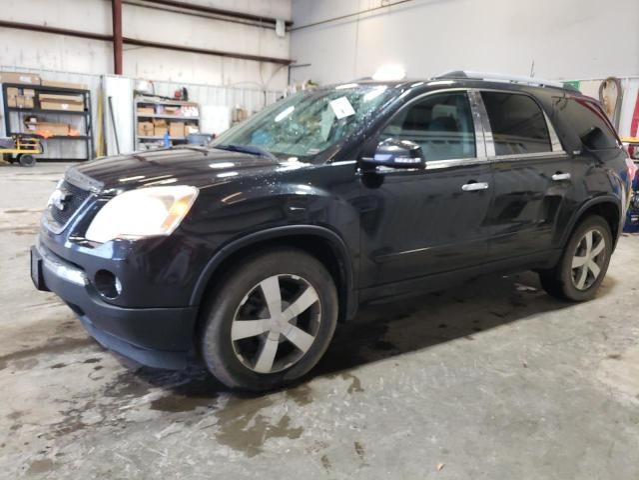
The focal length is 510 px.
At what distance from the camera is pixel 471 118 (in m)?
2.86

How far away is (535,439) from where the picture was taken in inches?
81.4

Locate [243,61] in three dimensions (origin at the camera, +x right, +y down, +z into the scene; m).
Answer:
(-2.28, -5.32, 15.27)

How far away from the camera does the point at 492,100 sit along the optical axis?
297 centimetres

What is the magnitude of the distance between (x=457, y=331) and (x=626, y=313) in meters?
1.33

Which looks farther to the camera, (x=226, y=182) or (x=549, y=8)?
(x=549, y=8)

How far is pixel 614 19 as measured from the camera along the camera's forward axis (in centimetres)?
823

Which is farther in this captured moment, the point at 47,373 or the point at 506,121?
the point at 506,121

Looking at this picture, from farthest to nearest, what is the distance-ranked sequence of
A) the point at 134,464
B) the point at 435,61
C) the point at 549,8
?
the point at 435,61, the point at 549,8, the point at 134,464

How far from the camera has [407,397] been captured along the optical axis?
7.69 feet

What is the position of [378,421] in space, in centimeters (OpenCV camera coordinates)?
(25, 76, 214)

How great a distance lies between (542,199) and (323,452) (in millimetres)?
2097

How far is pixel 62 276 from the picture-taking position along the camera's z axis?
213 cm

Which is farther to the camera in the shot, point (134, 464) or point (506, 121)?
point (506, 121)

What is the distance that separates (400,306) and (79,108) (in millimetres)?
11483

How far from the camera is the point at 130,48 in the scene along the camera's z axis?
44.2 feet

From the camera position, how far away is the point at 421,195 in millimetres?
2574

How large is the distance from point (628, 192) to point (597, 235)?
475mm

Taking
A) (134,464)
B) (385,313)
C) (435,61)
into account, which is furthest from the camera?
(435,61)

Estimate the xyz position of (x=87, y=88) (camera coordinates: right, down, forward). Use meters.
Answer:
(-5.76, -3.75, 12.69)

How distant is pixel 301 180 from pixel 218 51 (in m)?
13.7

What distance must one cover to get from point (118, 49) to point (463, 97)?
40.3ft

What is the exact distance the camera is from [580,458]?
6.46 feet
